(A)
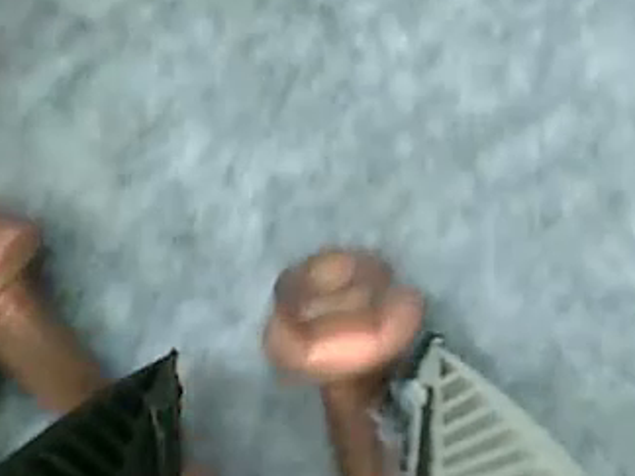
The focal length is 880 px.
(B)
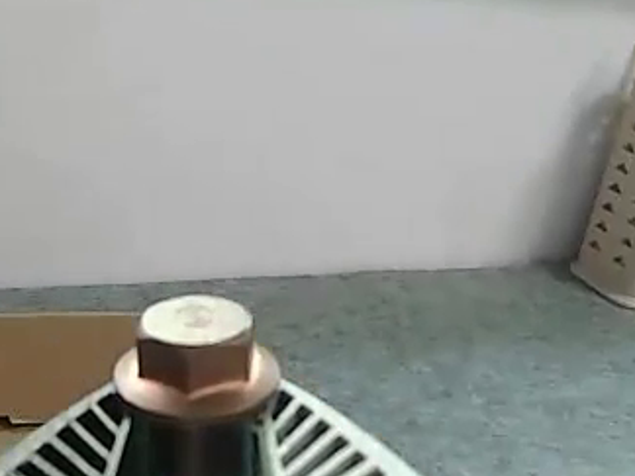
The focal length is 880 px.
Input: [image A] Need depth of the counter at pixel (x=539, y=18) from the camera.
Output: The counter at pixel (x=539, y=18) is at a depth of 0.110m.
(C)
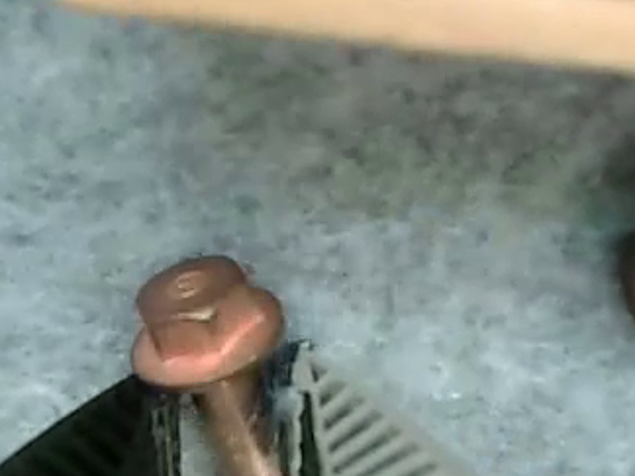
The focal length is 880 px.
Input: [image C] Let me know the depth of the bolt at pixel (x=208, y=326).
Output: As far as I can tell, the bolt at pixel (x=208, y=326) is 0.110m from the camera.
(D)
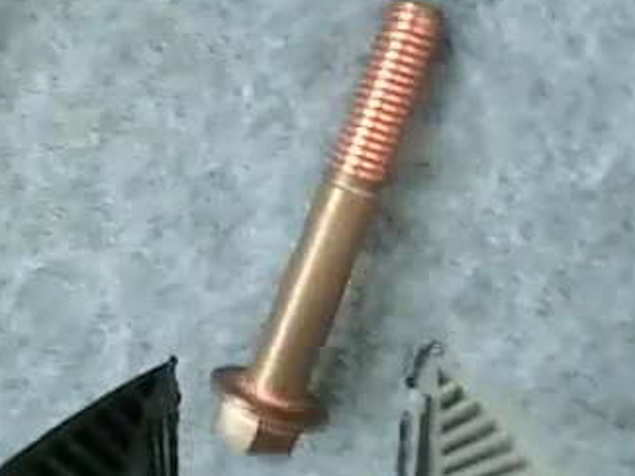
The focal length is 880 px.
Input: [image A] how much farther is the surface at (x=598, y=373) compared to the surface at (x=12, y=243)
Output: Measured from the camera, the surface at (x=598, y=373) sits behind the surface at (x=12, y=243) by 0.024m.
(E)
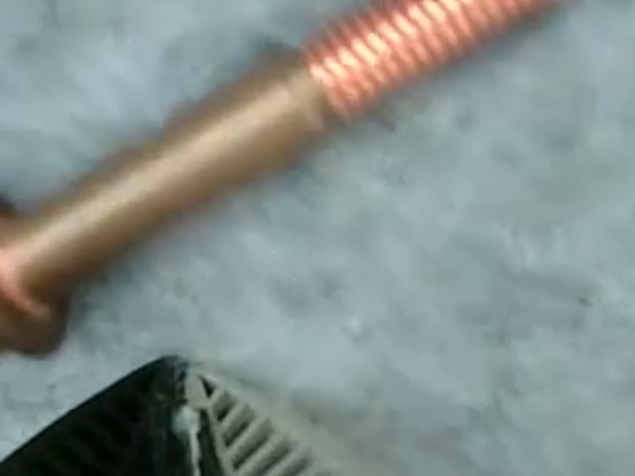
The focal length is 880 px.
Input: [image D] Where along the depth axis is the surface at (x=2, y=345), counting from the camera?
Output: The camera sees the surface at (x=2, y=345) at a depth of 0.167m.
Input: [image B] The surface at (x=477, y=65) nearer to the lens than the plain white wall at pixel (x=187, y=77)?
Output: no
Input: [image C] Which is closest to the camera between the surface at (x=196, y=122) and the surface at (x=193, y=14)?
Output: Out of the surface at (x=196, y=122) and the surface at (x=193, y=14), closest to the camera is the surface at (x=193, y=14).
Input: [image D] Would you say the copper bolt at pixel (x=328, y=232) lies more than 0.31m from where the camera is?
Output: no
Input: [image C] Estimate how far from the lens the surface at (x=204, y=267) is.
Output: The surface at (x=204, y=267) is at a depth of 0.116m.
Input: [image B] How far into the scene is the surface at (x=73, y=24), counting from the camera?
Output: The range from the camera to the surface at (x=73, y=24) is 0.479m.
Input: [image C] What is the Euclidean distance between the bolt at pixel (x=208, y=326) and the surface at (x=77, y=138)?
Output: In the real scene, the bolt at pixel (x=208, y=326) and the surface at (x=77, y=138) are separated by 0.030m, point to point.
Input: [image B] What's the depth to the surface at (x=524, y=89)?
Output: The z-distance from the camera to the surface at (x=524, y=89) is 0.652m.
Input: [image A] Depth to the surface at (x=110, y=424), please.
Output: The camera is separated from the surface at (x=110, y=424) by 0.109m.
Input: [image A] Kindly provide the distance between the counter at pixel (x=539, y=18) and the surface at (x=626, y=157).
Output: Between the counter at pixel (x=539, y=18) and the surface at (x=626, y=157), the distance is 0.021m.
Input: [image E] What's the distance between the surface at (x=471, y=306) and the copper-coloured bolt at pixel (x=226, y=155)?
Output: distance from the surface at (x=471, y=306) to the copper-coloured bolt at pixel (x=226, y=155) is roughly 0.041m
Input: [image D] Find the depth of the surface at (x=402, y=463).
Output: The z-distance from the camera to the surface at (x=402, y=463) is 0.155m.
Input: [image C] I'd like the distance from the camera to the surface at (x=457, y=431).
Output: Measured from the camera, the surface at (x=457, y=431) is 0.133m away.
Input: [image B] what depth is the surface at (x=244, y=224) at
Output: Looking through the camera, the surface at (x=244, y=224) is about 0.591m away.
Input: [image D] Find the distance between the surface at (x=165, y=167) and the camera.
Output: The depth of the surface at (x=165, y=167) is 0.152m.
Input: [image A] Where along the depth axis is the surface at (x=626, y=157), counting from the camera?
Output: From the lens, the surface at (x=626, y=157) is about 0.117m away.
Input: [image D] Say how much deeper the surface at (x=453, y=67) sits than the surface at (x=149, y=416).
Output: From the camera, the surface at (x=453, y=67) is more distant than the surface at (x=149, y=416) by 0.026m.
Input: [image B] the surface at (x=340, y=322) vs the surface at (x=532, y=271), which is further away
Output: For the surface at (x=340, y=322) versus the surface at (x=532, y=271), the deeper object is the surface at (x=532, y=271).
